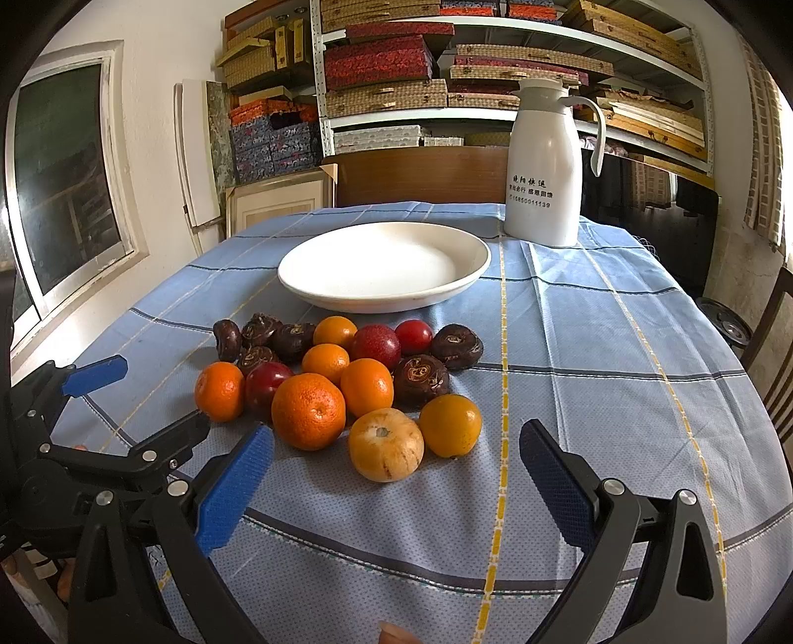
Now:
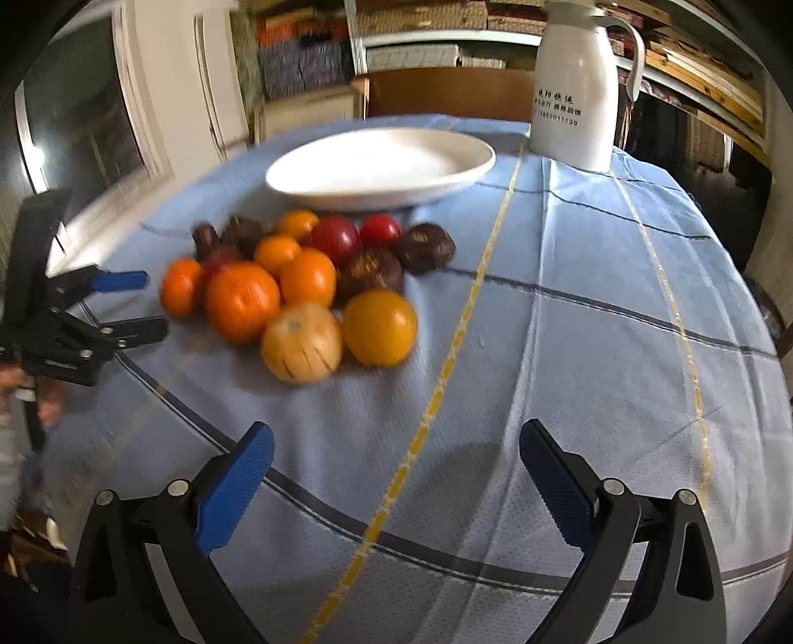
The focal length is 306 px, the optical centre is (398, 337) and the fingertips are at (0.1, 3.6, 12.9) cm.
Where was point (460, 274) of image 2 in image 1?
[489, 367]
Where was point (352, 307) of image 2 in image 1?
[427, 410]
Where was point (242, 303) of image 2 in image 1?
[318, 413]
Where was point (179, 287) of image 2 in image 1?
[222, 391]
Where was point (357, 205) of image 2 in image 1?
[381, 309]
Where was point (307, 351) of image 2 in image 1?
[405, 453]
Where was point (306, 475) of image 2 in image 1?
[418, 556]
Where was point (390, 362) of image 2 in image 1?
[466, 451]
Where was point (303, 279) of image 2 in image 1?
[367, 386]
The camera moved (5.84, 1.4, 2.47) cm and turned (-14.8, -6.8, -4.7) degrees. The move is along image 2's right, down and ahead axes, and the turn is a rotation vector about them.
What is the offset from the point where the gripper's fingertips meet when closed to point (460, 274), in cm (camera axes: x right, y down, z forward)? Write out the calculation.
In image 1: (489, 367)
Lens distortion: small
Without the rotation = (489, 367) rotated by (14.8, 6.8, 4.7) degrees = (531, 296)
Shift in x = 531 − 460 = 71 px
Pixels from centre = 531 − 398 = 133 px
Depth = (focal length × move right − pixels from centre × move ahead) ÷ shift = (306 × 5.84 − 133 × 2.47) ÷ 71 = (1787.04 − 328.51) ÷ 71 = 1458.53 ÷ 71 = 20.5 cm
Right of the camera ≈ 4.3 cm
Down from the camera ≈ -4.4 cm
From the fingertips = (right, down, depth) − fingertips = (4.3, -4.4, 20.5) − (0.1, 3.6, 12.9) = (4.2, -8.0, 7.6) cm
Between the fingers? no
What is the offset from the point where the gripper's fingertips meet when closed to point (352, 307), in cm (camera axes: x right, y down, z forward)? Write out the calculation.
In image 1: (427, 410)
Lens distortion: small
Without the rotation = (427, 410) rotated by (14.8, 6.8, 4.7) degrees = (460, 334)
Shift in x = 460 − 352 = 108 px
Pixels from centre = 460 − 398 = 62 px
Depth = (focal length × move right − pixels from centre × move ahead) ÷ shift = (306 × 5.84 − 62 × 2.47) ÷ 108 = (1787.04 − 153.14) ÷ 108 = 1633.9 ÷ 108 = 15.1 cm
Right of the camera = (x − centre x) × depth ÷ focal length = (352 − 398) × 15.1 ÷ 306 = -2.3 cm
Down from the camera = (y − centre y) × depth ÷ focal length = (307 − 337) × 15.1 ÷ 306 = -1.5 cm
From the fingertips = (right, down, depth) − fingertips = (-2.3, -1.5, 15.1) − (0.1, 3.6, 12.9) = (-2.4, -5.1, 2.2) cm
Between the fingers? no
